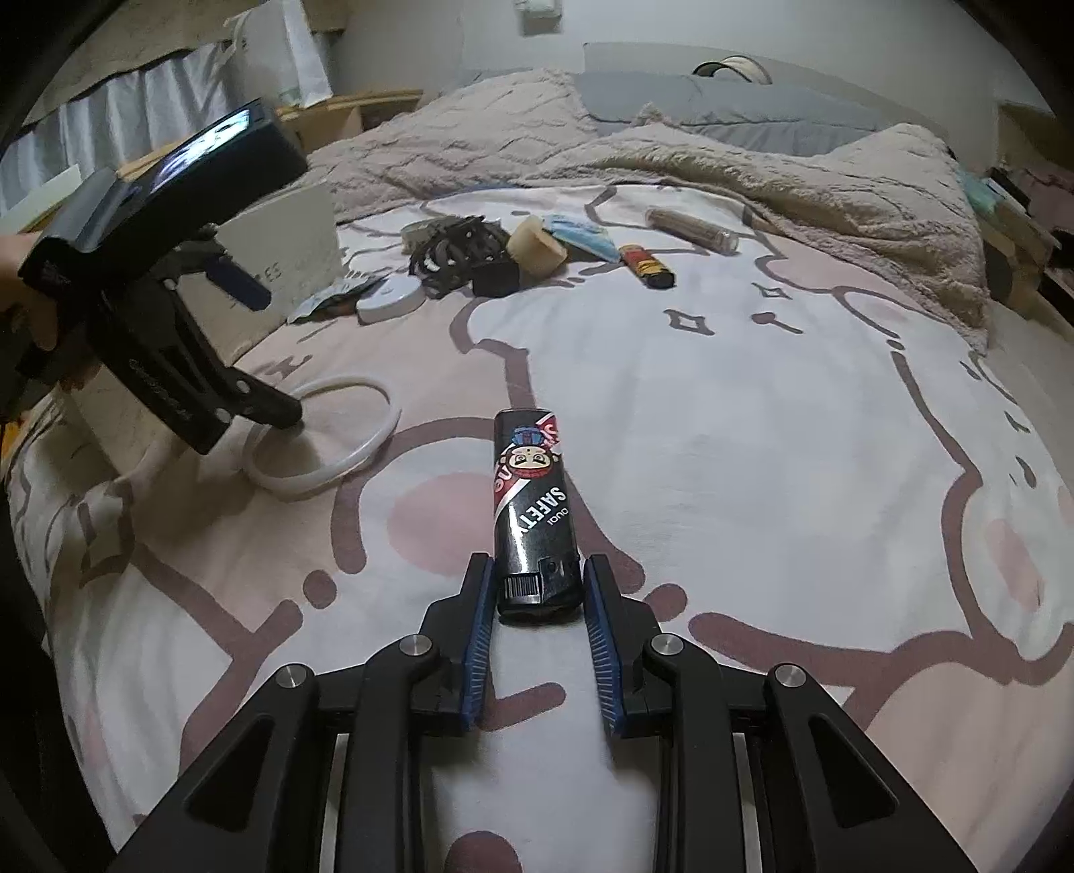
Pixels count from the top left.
1. If I'm looking through this camera, how far away is the rumpled blanket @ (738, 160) (cm)? Roughly is fine.
37 centimetres
2. the black lighter how wide
[cm] Roughly is fine.
2 centimetres
3. Can you measure the black lighter @ (529, 497) to the rumpled blanket (cm)? Roughly is fine.
52 centimetres
